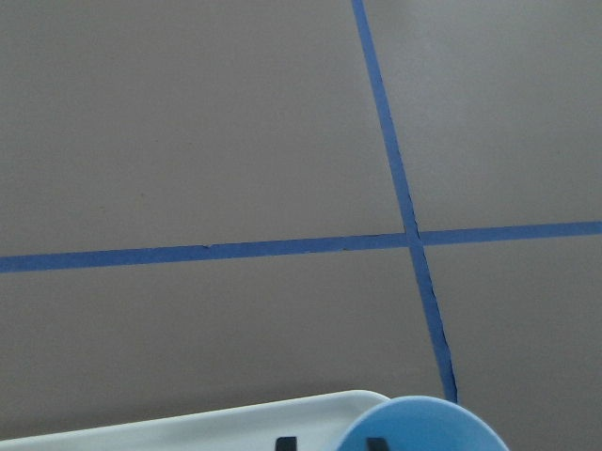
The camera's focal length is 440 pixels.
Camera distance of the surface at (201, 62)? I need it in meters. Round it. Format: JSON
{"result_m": 0.33}
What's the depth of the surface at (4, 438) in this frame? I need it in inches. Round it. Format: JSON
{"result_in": 8}
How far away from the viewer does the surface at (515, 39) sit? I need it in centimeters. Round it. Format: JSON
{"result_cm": 38}
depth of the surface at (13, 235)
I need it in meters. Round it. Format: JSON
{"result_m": 0.25}
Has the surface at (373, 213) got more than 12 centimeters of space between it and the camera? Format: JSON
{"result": true}
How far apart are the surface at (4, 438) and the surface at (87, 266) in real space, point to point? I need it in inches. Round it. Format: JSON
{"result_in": 4}
